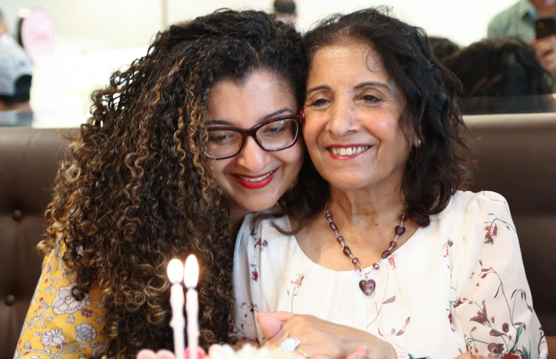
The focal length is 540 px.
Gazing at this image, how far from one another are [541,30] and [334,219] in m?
1.46

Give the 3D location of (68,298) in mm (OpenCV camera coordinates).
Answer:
(-584, 331, 1514)

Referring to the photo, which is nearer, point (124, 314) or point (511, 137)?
point (124, 314)

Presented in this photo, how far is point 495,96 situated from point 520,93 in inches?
4.1

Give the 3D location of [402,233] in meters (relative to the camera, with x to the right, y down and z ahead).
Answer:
(0.34, 0.15, 1.50)

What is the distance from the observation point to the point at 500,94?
2.36m

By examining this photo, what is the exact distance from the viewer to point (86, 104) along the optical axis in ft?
7.22

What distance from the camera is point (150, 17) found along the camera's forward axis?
3.08 m

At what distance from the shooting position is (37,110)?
2984 millimetres

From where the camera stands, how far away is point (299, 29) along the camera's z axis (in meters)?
1.81

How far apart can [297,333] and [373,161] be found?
522mm

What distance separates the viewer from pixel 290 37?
1.59 meters

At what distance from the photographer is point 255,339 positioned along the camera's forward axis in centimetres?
158

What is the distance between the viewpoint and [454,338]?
1338 millimetres

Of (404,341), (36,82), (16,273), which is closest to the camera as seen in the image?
(404,341)

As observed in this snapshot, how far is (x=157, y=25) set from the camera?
3088mm

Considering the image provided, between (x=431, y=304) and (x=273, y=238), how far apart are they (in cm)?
49

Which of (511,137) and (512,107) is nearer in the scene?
(511,137)

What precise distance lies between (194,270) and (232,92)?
0.85 metres

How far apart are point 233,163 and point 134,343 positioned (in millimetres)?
543

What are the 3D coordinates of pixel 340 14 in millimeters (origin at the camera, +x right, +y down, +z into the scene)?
(179, -469, 1549)

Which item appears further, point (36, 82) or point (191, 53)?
point (36, 82)

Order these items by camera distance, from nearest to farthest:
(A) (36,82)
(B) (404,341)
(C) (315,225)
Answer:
(B) (404,341), (C) (315,225), (A) (36,82)
